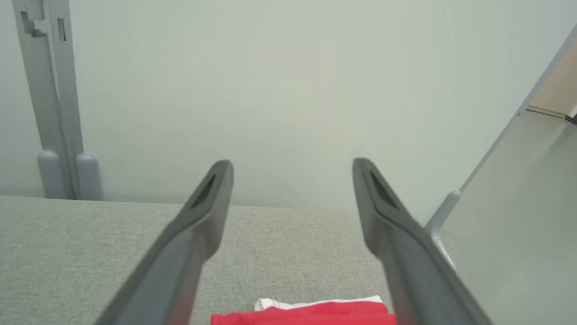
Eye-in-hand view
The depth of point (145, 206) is 38.7 centimeters.
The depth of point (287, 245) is 38.9 centimeters.
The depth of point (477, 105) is 72.3 centimeters.
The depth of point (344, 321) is 27.6 centimeters.
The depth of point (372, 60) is 59.8 centimeters.
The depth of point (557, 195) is 144.8 centimeters.
